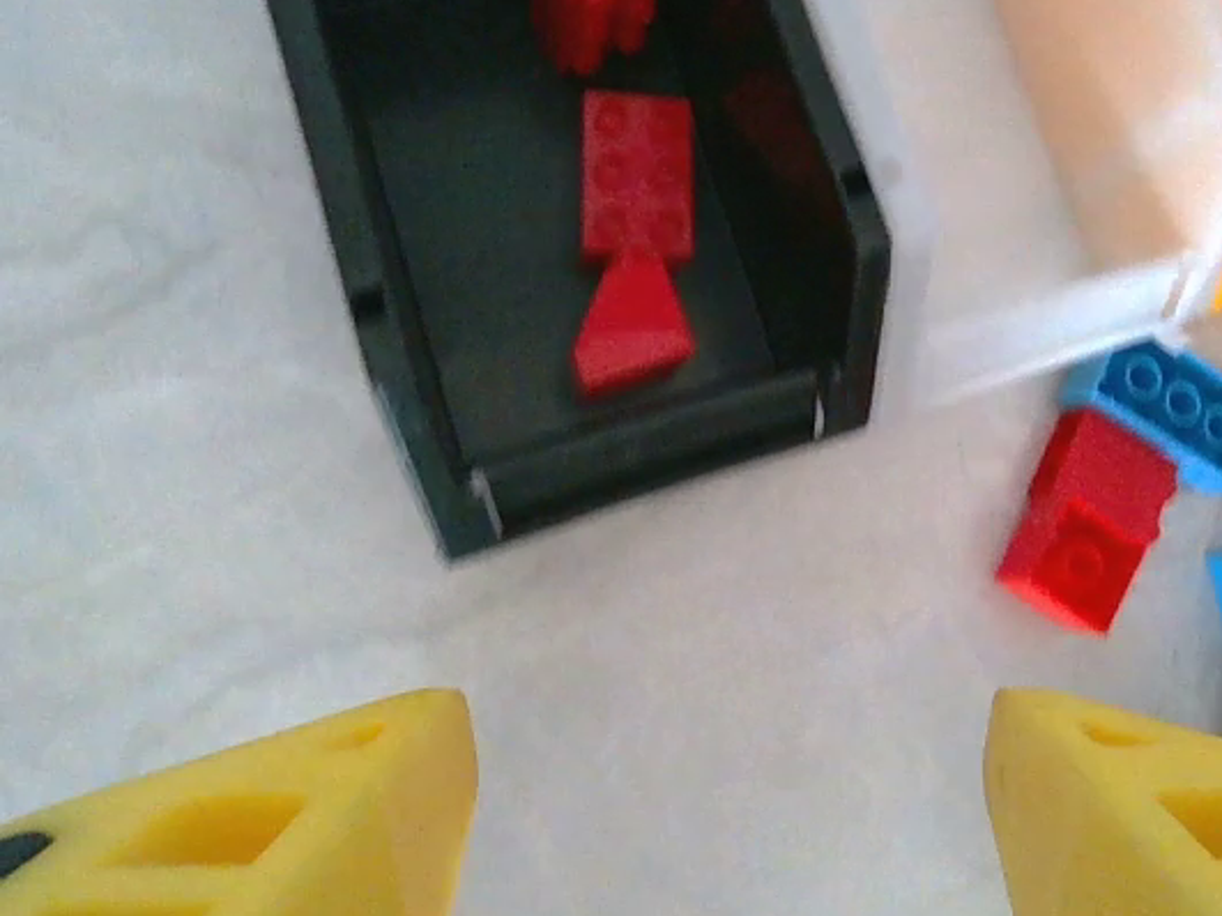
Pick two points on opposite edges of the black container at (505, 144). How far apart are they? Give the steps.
Real size ≈ 12.0 cm
Opposite edges: (326, 202), (816, 44)
Size in the image = √((816 − 326)² + (202 − 44)²) = 515 px
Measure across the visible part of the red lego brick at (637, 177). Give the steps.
Real size ≈ 3.1 cm
Opposite edges: (583, 177), (691, 177)
Size in the image = 691 − 583 = 108 px
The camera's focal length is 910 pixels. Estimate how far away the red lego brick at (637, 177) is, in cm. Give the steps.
Depth = focal length × real size ÷ size in the image = 910 × 3.1 ÷ 108 = 26.1 cm
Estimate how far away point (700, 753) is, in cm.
26.1
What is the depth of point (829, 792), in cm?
26.7
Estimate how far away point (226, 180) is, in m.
0.256
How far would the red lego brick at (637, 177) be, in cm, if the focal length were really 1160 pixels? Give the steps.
Depth = focal length × real size ÷ size in the image = 1160 × 3.1 ÷ 108 = 33.3 cm
